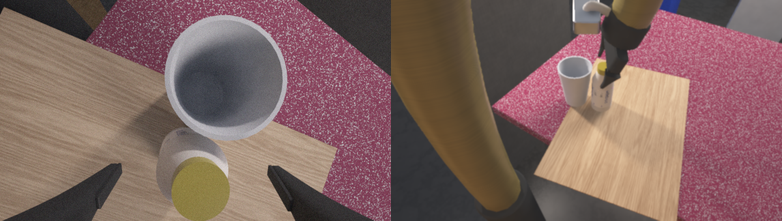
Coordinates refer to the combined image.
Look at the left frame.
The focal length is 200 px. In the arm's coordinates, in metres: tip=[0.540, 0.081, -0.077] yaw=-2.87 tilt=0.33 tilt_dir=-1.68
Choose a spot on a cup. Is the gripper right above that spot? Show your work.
Cup: pixel (225, 77)
Going straight down, the gripper lands at: (194, 168)
Gap right in the image ≈ 0.041 m
Gap up in the image ≈ 0.068 m
Image right, in the arm's axes = (cos(yaw), sin(yaw)) = (cos(-2.87), sin(-2.87)) = (-0.963, -0.268)
Image up, in the arm's axes = (-sin(yaw), cos(yaw)) = (0.268, -0.963)
Move = gap right · image right + gap up · image up = 0.041 · (-0.963, -0.268) + 0.068 · (0.268, -0.963) = (-0.021, -0.076) m
New position = tip + move = (0.540, 0.081) + (-0.021, -0.076) = (0.519, 0.005) m
Distance to move = √((-0.021)² + (-0.076)²) = 0.079 m
Lined up (within 0.02 m)? 0.079 ≥ 0.02, so no
